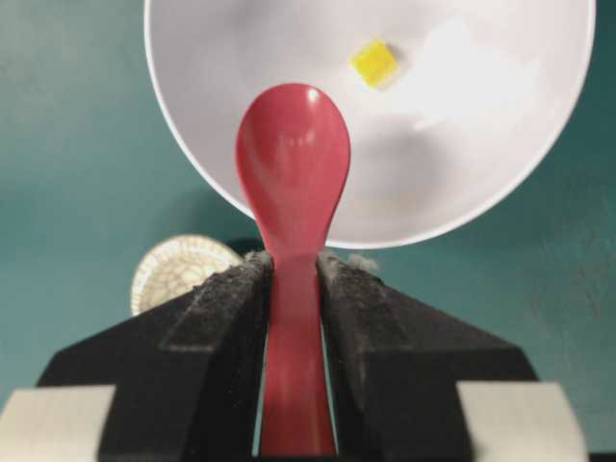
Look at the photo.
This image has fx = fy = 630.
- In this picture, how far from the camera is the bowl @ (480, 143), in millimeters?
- I'd estimate 253mm.
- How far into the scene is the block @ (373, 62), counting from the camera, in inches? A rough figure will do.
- Looks like 11in.
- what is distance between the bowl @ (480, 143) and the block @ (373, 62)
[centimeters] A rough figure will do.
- My estimate is 6cm.
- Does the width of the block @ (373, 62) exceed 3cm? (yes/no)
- No
